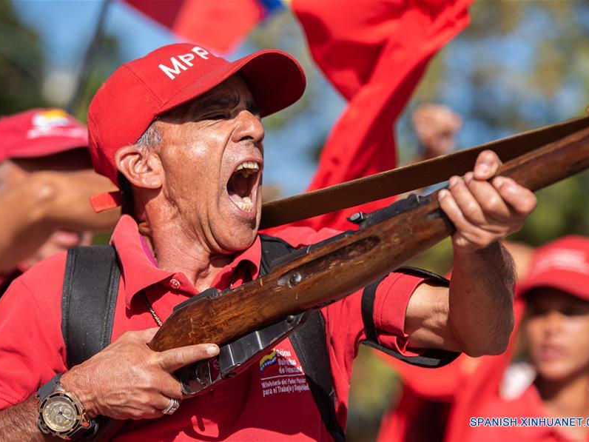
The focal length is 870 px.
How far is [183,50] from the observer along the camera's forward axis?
328 centimetres

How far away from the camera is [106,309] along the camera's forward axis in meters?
2.85

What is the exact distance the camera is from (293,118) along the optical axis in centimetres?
1336

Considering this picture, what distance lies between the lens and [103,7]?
6362 millimetres

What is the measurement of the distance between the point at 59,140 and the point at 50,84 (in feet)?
70.2

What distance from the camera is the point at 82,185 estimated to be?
4661mm

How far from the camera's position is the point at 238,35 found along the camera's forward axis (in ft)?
22.2

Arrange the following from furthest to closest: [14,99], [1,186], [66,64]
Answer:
[66,64]
[14,99]
[1,186]

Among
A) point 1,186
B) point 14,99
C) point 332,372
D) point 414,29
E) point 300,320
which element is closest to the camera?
point 300,320

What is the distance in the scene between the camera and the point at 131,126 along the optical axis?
3188mm

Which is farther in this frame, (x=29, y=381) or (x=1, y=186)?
(x=1, y=186)

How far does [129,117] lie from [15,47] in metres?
24.1

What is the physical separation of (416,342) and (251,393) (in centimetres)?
57

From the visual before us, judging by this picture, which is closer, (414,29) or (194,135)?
(194,135)

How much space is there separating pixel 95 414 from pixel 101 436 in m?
0.10

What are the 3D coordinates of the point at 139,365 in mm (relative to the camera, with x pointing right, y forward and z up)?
(-465, 2610, -433)

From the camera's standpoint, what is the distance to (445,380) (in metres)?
6.10

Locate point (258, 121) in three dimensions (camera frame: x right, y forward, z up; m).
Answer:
(-0.13, 3.19, 0.36)

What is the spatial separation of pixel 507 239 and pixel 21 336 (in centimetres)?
814

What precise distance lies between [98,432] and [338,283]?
0.95 meters

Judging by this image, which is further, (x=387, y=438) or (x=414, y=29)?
(x=387, y=438)

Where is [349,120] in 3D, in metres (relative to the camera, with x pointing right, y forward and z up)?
(0.25, 3.99, 0.46)

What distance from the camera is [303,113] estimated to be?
13.4m
